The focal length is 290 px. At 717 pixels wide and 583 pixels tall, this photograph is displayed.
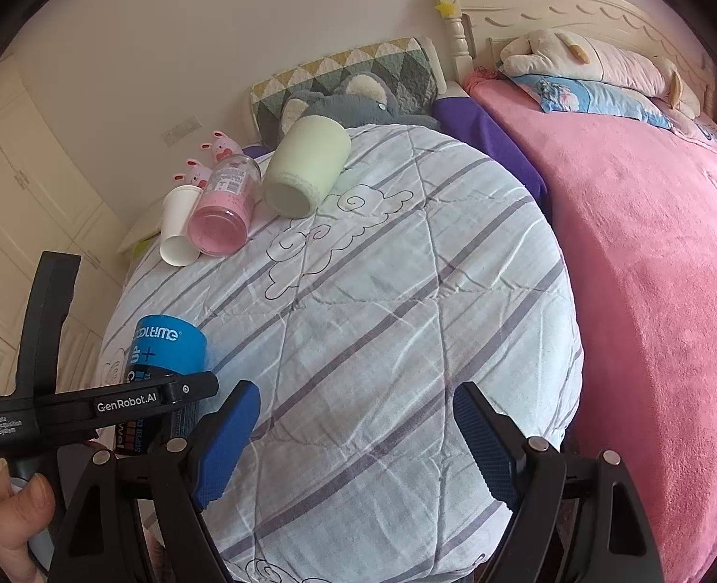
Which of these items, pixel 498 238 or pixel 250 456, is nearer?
pixel 250 456

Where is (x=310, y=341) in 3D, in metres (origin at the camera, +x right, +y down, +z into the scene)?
(-0.033, 0.034, 0.197)

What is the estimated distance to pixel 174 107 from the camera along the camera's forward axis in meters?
1.021

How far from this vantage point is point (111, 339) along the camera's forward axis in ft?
0.969

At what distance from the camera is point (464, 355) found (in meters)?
0.158

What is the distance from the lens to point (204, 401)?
0.193 meters

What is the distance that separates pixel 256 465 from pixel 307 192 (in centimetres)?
23.2

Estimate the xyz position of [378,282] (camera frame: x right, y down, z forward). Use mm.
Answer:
(14, -6, 210)

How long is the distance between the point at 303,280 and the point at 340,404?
11.3 centimetres

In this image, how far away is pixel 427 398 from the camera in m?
0.149

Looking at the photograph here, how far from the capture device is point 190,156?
126.8 cm

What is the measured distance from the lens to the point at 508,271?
0.182 m

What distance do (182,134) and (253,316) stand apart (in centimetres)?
150.1

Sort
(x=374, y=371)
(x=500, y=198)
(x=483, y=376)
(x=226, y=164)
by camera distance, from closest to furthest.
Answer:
(x=483, y=376) → (x=374, y=371) → (x=500, y=198) → (x=226, y=164)

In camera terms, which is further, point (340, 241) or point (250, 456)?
point (340, 241)

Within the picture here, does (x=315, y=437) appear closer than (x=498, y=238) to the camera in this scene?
Yes

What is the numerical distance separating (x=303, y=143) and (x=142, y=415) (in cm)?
27.3

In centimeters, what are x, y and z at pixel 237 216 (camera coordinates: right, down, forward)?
(-12.3, -7.9, 27.6)

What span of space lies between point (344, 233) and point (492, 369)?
6.64 inches

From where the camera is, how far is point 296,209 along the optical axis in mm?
283

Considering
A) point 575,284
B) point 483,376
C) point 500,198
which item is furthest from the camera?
point 575,284

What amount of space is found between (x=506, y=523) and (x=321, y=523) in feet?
0.333

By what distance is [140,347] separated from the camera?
6.45 inches
